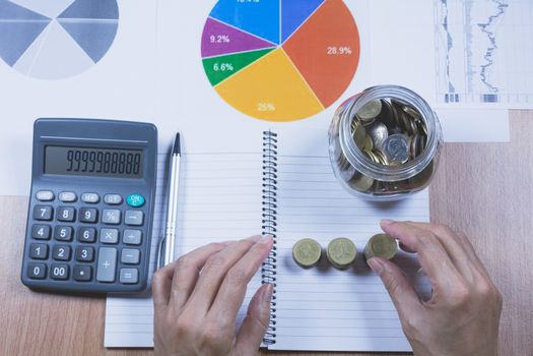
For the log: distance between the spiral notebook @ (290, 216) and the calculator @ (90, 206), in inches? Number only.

6.8

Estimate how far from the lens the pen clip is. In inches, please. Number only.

28.0

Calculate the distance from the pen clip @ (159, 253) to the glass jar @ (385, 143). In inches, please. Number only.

8.5

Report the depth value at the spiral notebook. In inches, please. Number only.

28.3

